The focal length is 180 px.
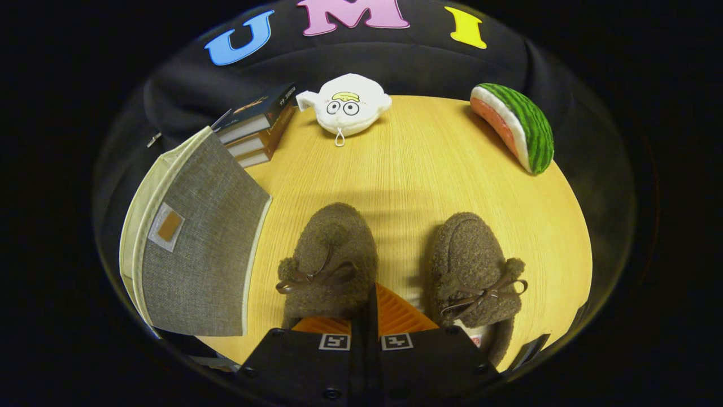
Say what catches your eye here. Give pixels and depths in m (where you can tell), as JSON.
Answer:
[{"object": "round wooden table", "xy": [406, 169], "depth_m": 0.287}, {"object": "storage box", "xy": [197, 260]}, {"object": "white plush toy", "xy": [348, 104], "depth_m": 0.287}, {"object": "stacked books", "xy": [260, 127], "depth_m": 0.271}, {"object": "watermelon slice toy", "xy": [516, 127]}]

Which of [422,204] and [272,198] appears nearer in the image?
[422,204]

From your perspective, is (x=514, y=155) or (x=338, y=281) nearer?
(x=338, y=281)

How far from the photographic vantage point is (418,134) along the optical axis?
340 mm

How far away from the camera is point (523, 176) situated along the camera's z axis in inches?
10.14

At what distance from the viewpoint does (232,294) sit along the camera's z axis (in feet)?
0.55

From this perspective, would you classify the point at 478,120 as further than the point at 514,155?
Yes

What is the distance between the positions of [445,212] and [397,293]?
13.6 cm

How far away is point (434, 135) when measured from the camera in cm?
33.6

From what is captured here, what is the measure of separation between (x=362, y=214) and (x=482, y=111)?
1.280 ft

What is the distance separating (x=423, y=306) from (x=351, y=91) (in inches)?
16.33

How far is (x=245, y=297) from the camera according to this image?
19.1 centimetres

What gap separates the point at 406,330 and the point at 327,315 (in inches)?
1.87

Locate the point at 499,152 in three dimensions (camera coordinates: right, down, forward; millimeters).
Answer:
(278, -139, 297)

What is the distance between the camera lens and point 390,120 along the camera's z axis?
380 mm

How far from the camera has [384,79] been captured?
0.51 metres

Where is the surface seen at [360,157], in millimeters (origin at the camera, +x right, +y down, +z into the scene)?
(-12, -108, 314)

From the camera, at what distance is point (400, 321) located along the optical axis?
86mm
